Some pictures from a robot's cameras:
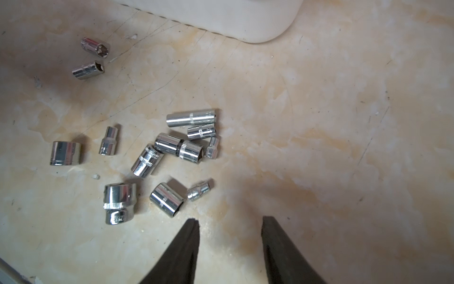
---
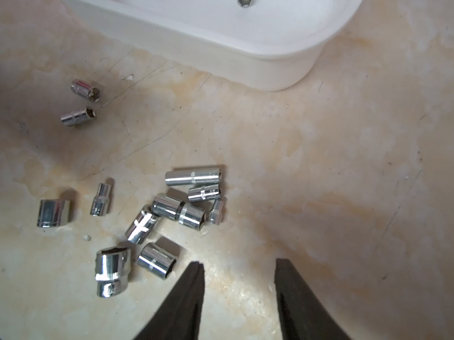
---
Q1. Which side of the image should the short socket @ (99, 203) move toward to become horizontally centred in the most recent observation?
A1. right

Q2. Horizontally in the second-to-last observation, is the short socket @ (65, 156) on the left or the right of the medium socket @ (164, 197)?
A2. left

